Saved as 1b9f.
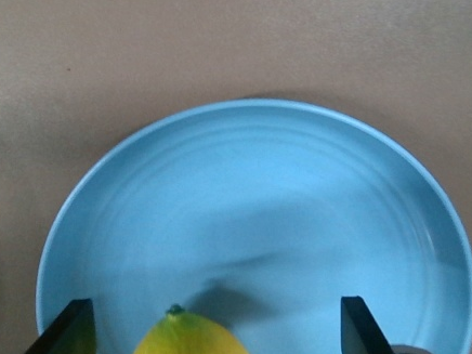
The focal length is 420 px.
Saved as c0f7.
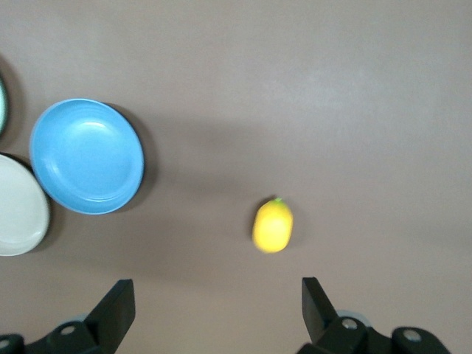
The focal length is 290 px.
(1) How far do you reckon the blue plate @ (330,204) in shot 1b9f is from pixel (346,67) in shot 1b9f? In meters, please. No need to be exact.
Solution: 0.06
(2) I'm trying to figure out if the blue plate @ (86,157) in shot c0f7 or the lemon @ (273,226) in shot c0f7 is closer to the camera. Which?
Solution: lemon
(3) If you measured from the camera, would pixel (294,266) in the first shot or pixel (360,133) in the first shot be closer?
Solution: pixel (360,133) in the first shot
